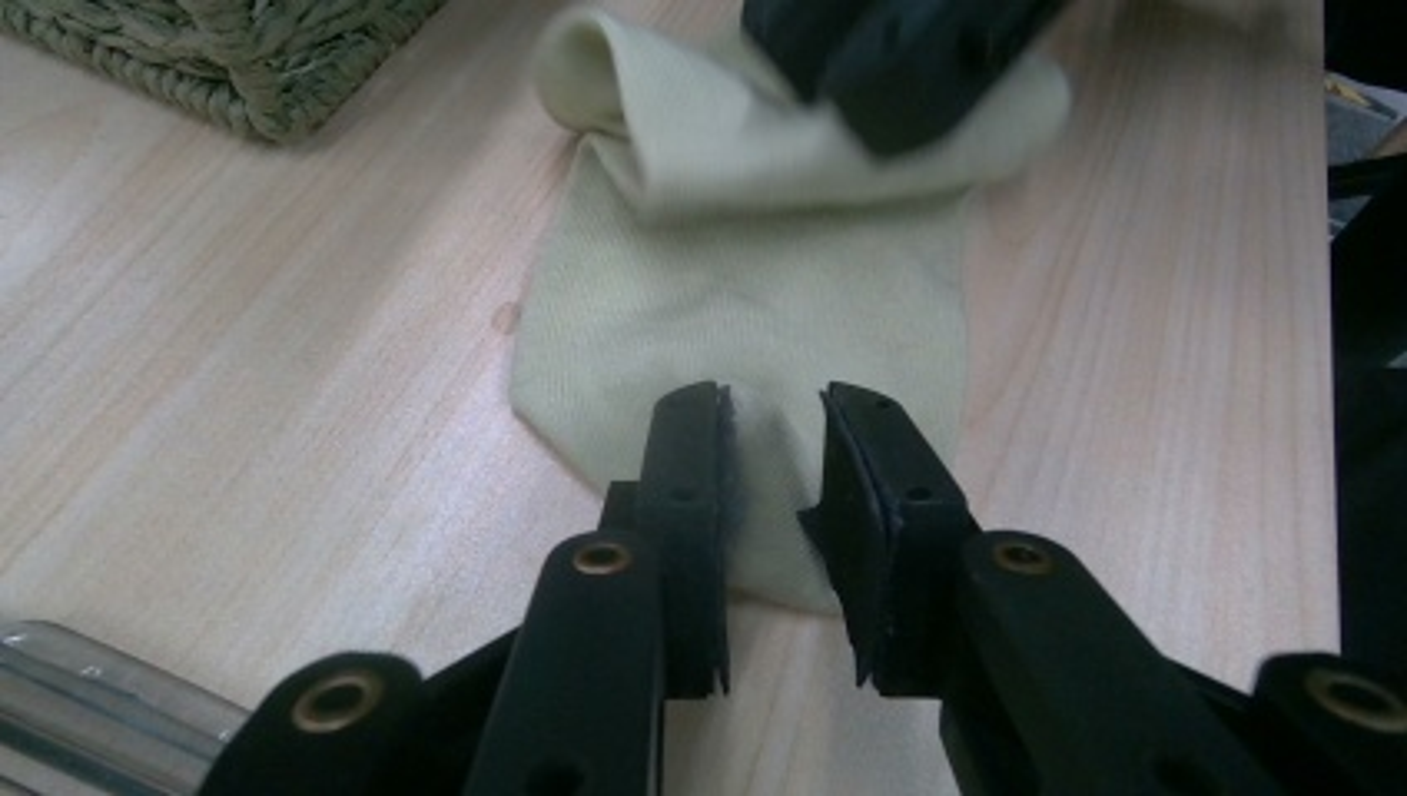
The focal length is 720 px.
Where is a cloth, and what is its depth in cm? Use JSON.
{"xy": [748, 266], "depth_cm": 12.1}
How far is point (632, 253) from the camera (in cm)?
12.0
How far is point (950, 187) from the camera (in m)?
0.145
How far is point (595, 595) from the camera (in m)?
0.061
